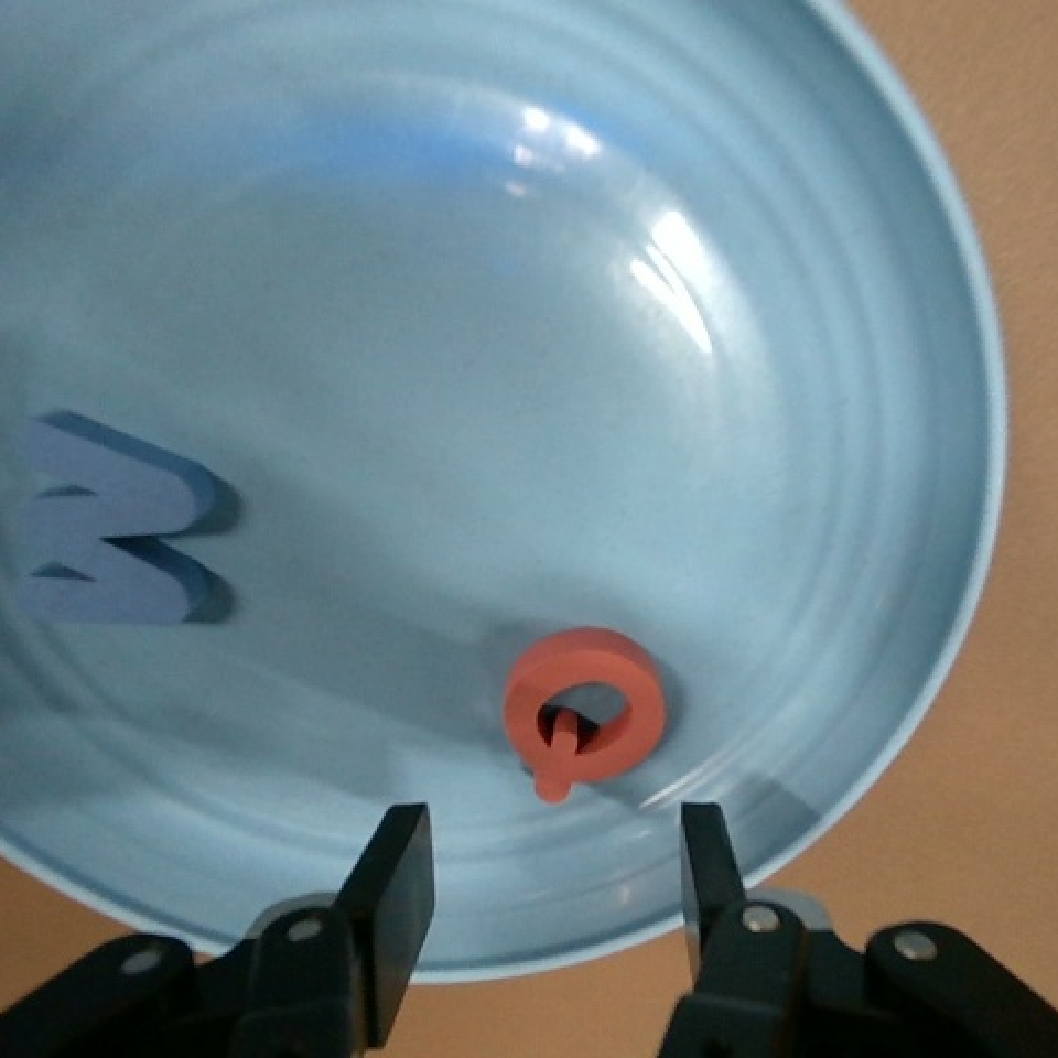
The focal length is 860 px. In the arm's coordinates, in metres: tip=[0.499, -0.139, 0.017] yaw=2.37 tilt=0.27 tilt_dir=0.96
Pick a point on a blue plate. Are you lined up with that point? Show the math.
Blue plate: pixel (554, 314)
Going straight down, the gripper lands at: (554, 807)
Offset right in the image ≈ 0.004 m
Offset up in the image ≈ 0.098 m
Image right, in the arm's axes = (cos(yaw), sin(yaw)) = (cos(2.37), sin(2.37)) = (-0.717, 0.697)
Image up, in the arm's axes = (-sin(yaw), cos(yaw)) = (-0.697, -0.717)
Move = offset right × image right + offset up × image up = 0.004 × (-0.717, 0.697) + 0.098 × (-0.697, -0.717) = (-0.071, -0.067) m
Goal = tip + move = (0.499, -0.139) + (-0.071, -0.067) = (0.428, -0.206) m
Distance to move = √((-0.071)² + (-0.067)²) = 0.098 m
Lined up (within 0.02 m)? 0.098 ≥ 0.02, so no
